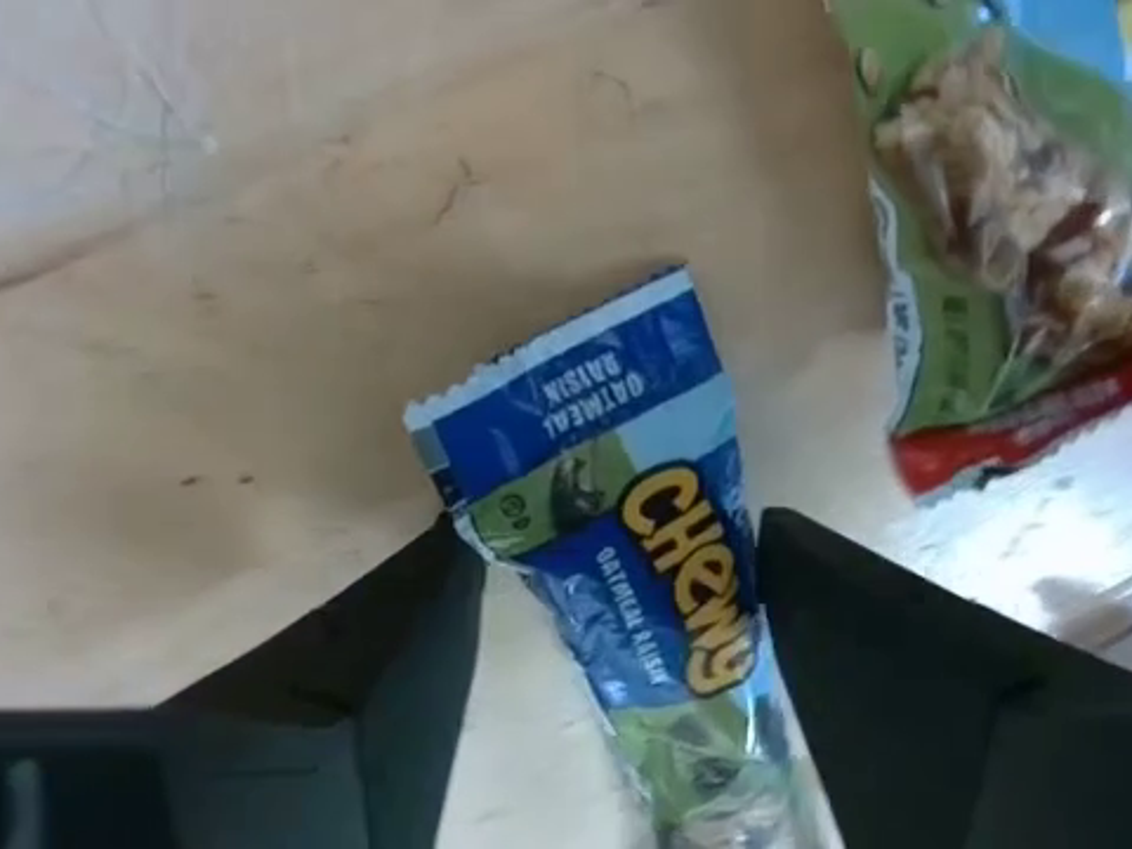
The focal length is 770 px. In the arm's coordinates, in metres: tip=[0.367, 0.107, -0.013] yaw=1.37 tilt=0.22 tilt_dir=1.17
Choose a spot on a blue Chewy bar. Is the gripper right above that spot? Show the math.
Blue Chewy bar: pixel (616, 567)
Going straight down, the gripper lands at: (636, 548)
Offset right in the image ~ -0.009 m
Offset up in the image ~ 0.011 m (measured parallel to the ground, though from here the point appears below the landing spot)
Image right, in the arm's axes = (cos(yaw), sin(yaw)) = (cos(1.37), sin(1.37)) = (0.199, 0.980)
Image up, in the arm's axes = (-sin(yaw), cos(yaw)) = (-0.980, 0.199)
Move = offset right * image right + offset up * image up = -0.009 * (0.199, 0.980) + 0.011 * (-0.980, 0.199) = (-0.013, -0.007) m
Goal = tip + move = (0.367, 0.107) + (-0.013, -0.007) = (0.354, 0.100) m
Distance to move = sqrt((-0.013)**2 + (-0.007)**2) = 0.015 m
Lined up (within 0.02 m)? 0.015 < 0.02, so yes
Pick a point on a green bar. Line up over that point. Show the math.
Green bar: pixel (1015, 260)
Going straight down, the gripper lands at: (636, 548)
Offset right in the image ~ 0.035 m
Offset up in the image ~ 0.043 m
Image right, in the arm's axes = (cos(yaw), sin(yaw)) = (cos(1.37), sin(1.37)) = (0.199, 0.980)
Image up, in the arm's axes = (-sin(yaw), cos(yaw)) = (-0.980, 0.199)
Move = offset right * image right + offset up * image up = 0.035 * (0.199, 0.980) + 0.043 * (-0.980, 0.199) = (-0.035, 0.043) m
Goal = tip + move = (0.367, 0.107) + (-0.035, 0.043) = (0.332, 0.150) m
Distance to move = sqrt((-0.035)**2 + 0.043**2) = 0.055 m
Lined up already (within 0.02 m)? 0.055 >= 0.02, so no
